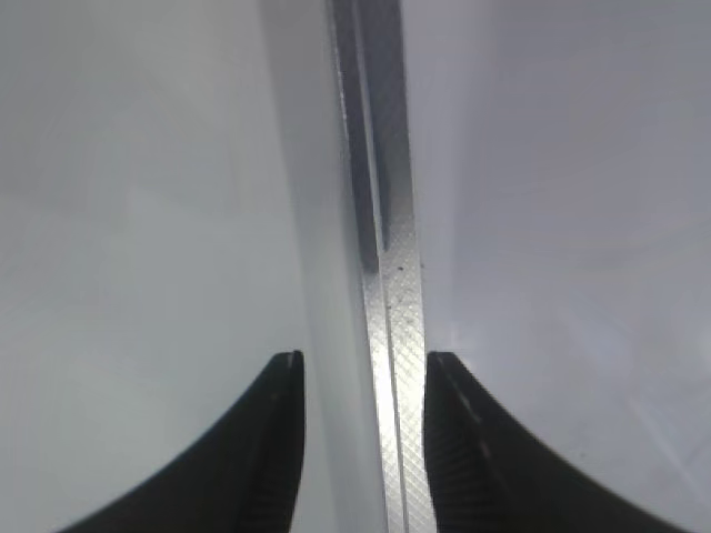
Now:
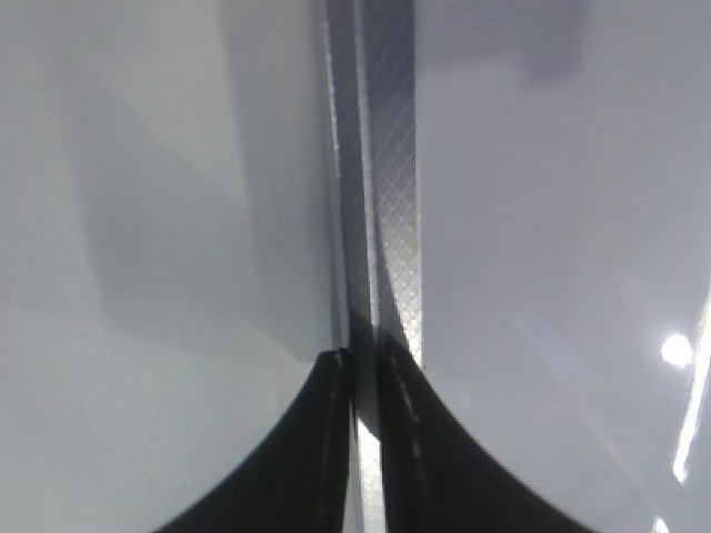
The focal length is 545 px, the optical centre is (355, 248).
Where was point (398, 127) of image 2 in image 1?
[395, 61]
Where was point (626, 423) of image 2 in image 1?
[595, 323]
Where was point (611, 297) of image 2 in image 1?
[574, 207]
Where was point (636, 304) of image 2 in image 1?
[595, 214]
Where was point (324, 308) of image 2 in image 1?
[342, 208]
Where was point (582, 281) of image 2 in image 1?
[548, 192]
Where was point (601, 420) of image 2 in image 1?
[573, 318]
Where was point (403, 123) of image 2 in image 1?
[399, 59]
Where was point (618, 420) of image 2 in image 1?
[588, 319]
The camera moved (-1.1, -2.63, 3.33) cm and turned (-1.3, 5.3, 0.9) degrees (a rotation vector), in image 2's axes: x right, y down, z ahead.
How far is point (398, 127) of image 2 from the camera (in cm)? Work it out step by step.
In image 1: (395, 61)
Lens distortion: small
Without the rotation = (395, 61) rotated by (1.3, -5.3, -0.9) degrees = (342, 47)
Parallax in y = 47 - 127 = -80 px
Pixels from centre = 47 - 248 = -201 px
Depth = (focal length * move down - pixels from centre * move ahead) / parallax = (545 * (-2.63) - (-201) * 3.33) / (-80) = (-1433.35 - (-669.33)) / (-80) = -764.02 / (-80) = 9.6 cm
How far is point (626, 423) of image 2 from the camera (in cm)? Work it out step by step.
In image 1: (595, 323)
Lens distortion: small
Without the rotation = (595, 323) rotated by (1.3, -5.3, -0.9) degrees = (537, 305)
Parallax in y = 305 - 423 = -118 px
Pixels from centre = 305 - 248 = 57 px
Depth = (focal length * move down - pixels from centre * move ahead) / parallax = (545 * (-2.63) - 57 * 3.33) / (-118) = (-1433.35 - 189.81) / (-118) = -1623.16 / (-118) = 13.8 cm
